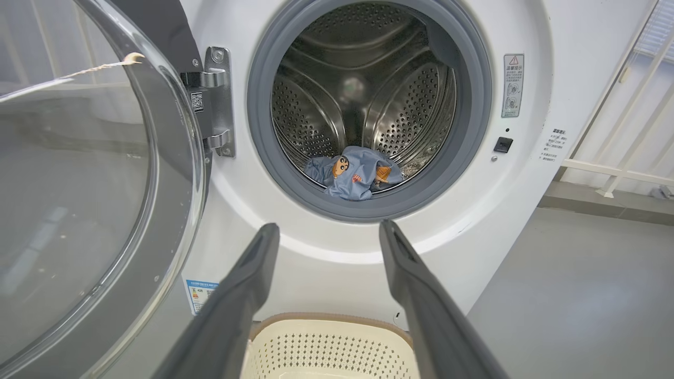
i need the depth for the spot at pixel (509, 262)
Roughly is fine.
Approx. 34 inches
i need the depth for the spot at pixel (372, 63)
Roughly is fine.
Approx. 24 inches
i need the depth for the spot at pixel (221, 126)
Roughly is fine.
Approx. 14 inches
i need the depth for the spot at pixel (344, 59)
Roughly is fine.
Approx. 24 inches
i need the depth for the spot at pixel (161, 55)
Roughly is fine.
Approx. 6 inches
